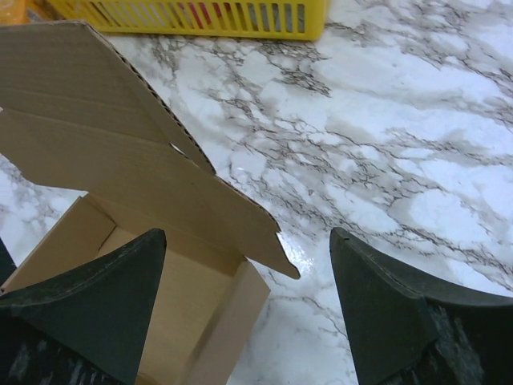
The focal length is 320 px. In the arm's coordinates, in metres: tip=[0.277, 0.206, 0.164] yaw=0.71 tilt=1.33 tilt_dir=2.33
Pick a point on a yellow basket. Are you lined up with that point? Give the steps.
Yellow basket: at (201, 16)
Spot straight below the gripper: (247, 237)
Error right in the picture ~ -0.079 m
Error up in the picture ~ 0.317 m
Picture right, in the arm's axes = (cos(yaw), sin(yaw)) = (cos(0.71), sin(0.71)) = (0.758, 0.652)
Picture up, in the arm's axes = (-sin(yaw), cos(yaw)) = (-0.652, 0.758)
Move = error right * picture right + error up * picture up = -0.079 * (0.758, 0.652) + 0.317 * (-0.652, 0.758) = (-0.267, 0.189) m
Target = tip + move = (0.277, 0.206) + (-0.267, 0.189) = (0.010, 0.395) m
Length of the move = sqrt((-0.267)**2 + 0.189**2) = 0.327 m
Lined up (within 0.02 m)? 0.327 >= 0.02, so no
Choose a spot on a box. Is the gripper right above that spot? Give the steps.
Box: at (121, 177)
Spot straight below the gripper: (247, 237)
Error right in the picture ~ -0.076 m
Error up in the picture ~ 0.043 m
Picture right, in the arm's axes = (cos(yaw), sin(yaw)) = (cos(0.71), sin(0.71)) = (0.758, 0.652)
Picture up, in the arm's axes = (-sin(yaw), cos(yaw)) = (-0.652, 0.758)
Move = error right * picture right + error up * picture up = -0.076 * (0.758, 0.652) + 0.043 * (-0.652, 0.758) = (-0.086, -0.017) m
Target = tip + move = (0.277, 0.206) + (-0.086, -0.017) = (0.191, 0.189) m
Length of the move = sqrt((-0.086)**2 + (-0.017)**2) = 0.088 m
Lined up (within 0.02 m)? 0.088 >= 0.02, so no
